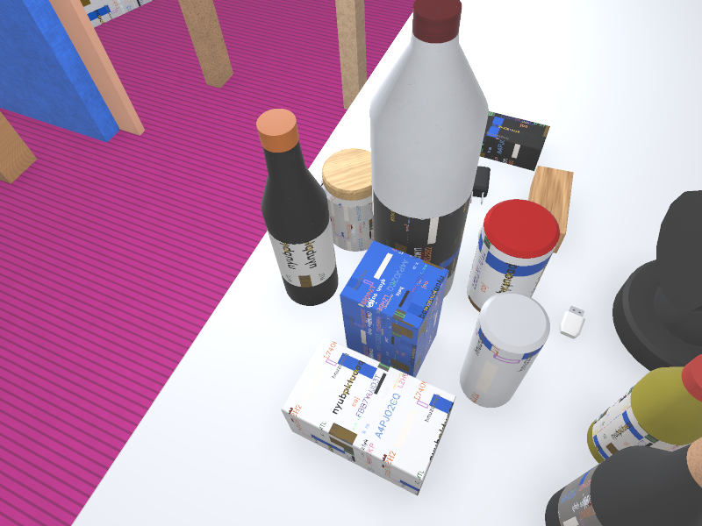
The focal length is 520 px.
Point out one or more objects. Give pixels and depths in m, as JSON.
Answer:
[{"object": "jar", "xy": [349, 198], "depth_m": 0.521}, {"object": "bottle", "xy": [426, 140], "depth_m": 0.359}, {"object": "box", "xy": [393, 307], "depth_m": 0.417}, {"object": "can", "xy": [503, 347], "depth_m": 0.386}]

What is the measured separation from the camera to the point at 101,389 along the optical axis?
4.682 feet

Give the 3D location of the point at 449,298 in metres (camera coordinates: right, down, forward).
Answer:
(0.107, 0.038, 0.560)

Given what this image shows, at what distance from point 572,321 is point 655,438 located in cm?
16.9

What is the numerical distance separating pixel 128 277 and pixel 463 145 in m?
1.489

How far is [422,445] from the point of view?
412 mm

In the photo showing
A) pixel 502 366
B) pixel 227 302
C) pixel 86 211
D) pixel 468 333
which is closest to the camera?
pixel 502 366

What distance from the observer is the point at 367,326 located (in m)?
0.449

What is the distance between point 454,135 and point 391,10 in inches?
89.70

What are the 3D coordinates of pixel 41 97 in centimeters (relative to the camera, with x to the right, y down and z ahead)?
(-114.2, -61.1, 191.5)

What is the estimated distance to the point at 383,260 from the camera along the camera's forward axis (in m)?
0.442

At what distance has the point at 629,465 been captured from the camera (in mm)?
310

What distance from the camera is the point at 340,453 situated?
0.465 m

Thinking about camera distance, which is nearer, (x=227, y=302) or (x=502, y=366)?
(x=502, y=366)

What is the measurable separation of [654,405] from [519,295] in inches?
4.60

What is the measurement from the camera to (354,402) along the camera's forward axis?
434 millimetres

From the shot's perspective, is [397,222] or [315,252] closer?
[397,222]

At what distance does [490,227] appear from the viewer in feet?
1.505
